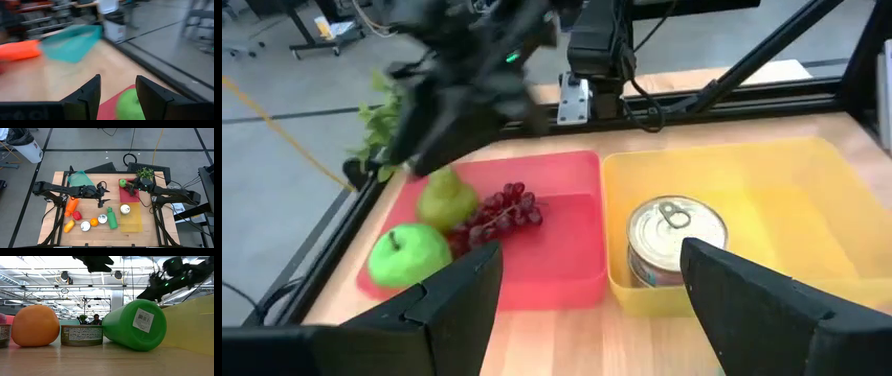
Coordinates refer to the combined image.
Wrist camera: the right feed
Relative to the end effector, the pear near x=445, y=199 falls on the left.
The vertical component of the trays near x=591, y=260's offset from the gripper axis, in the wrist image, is 15 centimeters down.
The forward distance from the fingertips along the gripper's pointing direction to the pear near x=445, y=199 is 29 centimeters.
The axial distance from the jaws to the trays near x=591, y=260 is 25 centimeters.
